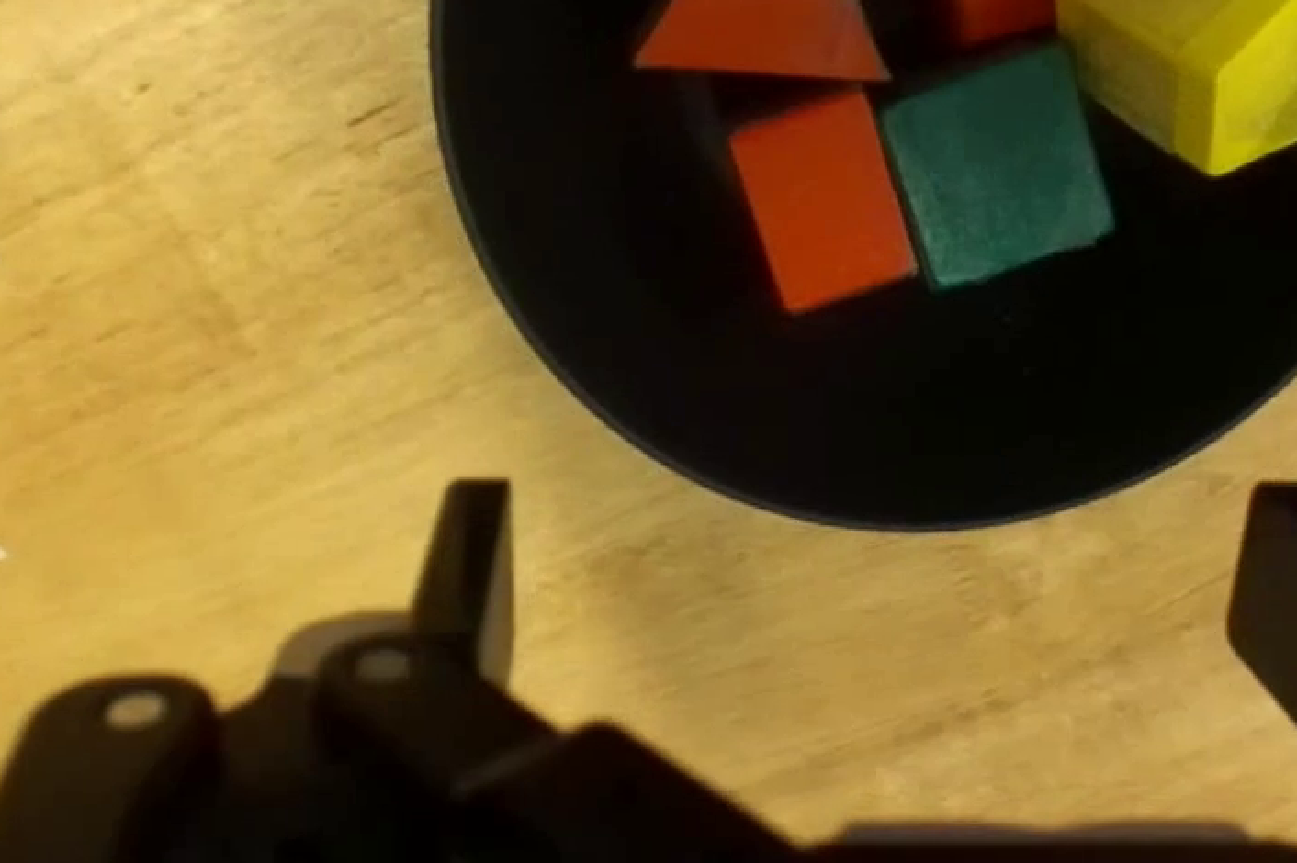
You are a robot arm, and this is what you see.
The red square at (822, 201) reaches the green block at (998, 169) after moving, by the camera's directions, 3.6cm right, 0.7cm up and 0.8cm forward.
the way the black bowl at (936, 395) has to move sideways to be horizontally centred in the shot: left.
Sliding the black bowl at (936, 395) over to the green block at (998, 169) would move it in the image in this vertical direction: up.
